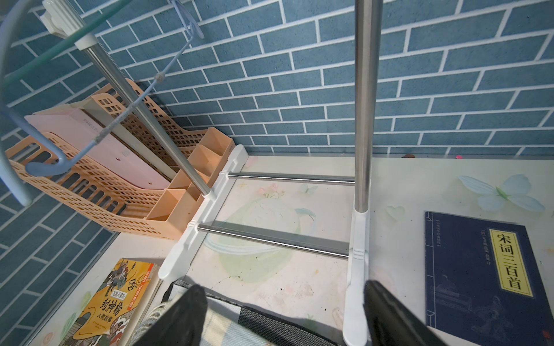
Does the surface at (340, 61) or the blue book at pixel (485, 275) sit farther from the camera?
the surface at (340, 61)

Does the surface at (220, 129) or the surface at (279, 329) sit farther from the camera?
the surface at (220, 129)

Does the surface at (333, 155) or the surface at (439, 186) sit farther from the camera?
the surface at (333, 155)

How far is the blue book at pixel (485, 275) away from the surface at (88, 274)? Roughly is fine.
0.84 metres

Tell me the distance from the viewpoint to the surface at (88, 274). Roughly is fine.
0.50 metres

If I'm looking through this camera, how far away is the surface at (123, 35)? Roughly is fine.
0.51 metres

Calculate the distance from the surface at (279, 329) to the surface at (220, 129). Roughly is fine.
0.54 metres

